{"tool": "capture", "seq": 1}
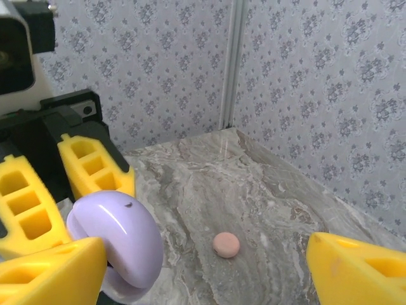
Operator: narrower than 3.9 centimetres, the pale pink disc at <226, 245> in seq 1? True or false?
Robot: False.
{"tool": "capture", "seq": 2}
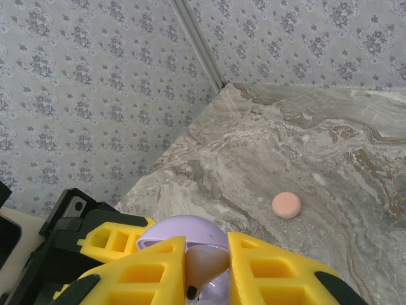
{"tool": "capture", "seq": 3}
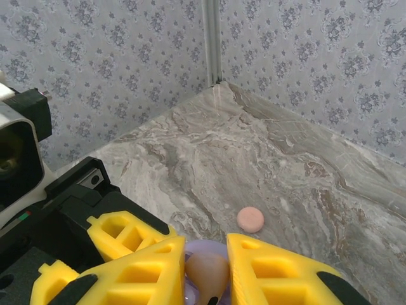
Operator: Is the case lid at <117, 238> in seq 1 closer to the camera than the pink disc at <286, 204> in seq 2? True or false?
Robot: True.
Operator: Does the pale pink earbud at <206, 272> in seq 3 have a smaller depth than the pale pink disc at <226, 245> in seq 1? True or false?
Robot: True.
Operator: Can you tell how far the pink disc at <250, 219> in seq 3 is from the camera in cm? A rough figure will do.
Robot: 45 centimetres.
